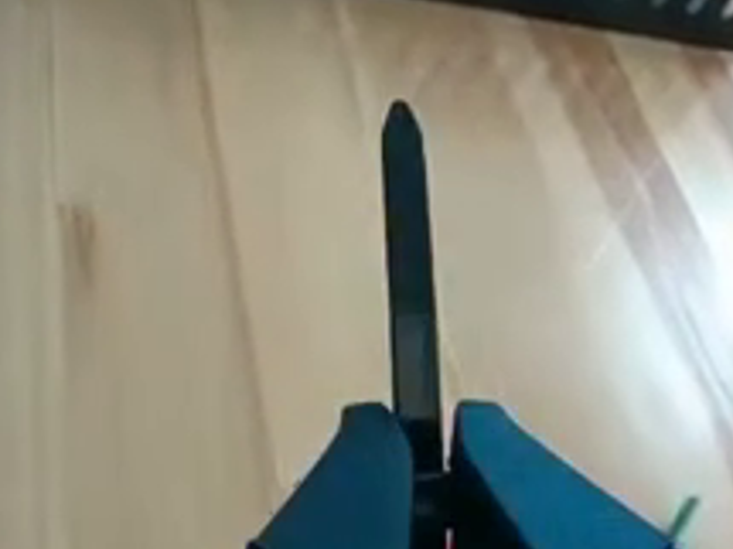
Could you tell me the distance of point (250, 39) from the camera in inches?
11.81

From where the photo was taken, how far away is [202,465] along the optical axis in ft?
0.70

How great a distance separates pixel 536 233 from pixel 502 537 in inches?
8.46

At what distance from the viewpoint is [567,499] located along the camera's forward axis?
0.271 ft

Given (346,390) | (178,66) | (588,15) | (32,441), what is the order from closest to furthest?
1. (32,441)
2. (346,390)
3. (178,66)
4. (588,15)

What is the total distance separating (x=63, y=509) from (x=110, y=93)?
11.2 cm

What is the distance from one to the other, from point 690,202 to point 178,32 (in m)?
0.15

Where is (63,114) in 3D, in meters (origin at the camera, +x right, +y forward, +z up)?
(-0.071, 0.260, 0.038)

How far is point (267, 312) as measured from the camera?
9.57 inches

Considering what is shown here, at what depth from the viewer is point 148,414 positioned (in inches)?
8.54

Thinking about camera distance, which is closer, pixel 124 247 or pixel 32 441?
pixel 32 441

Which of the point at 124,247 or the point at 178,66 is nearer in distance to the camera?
the point at 124,247

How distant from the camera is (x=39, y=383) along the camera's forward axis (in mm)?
213

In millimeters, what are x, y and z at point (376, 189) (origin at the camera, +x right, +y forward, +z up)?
(3, 280, 21)

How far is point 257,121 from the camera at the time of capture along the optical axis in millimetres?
281

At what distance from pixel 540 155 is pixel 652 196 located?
0.04m

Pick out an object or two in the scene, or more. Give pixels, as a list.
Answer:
- zip tie [407,233]

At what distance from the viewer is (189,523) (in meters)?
0.20
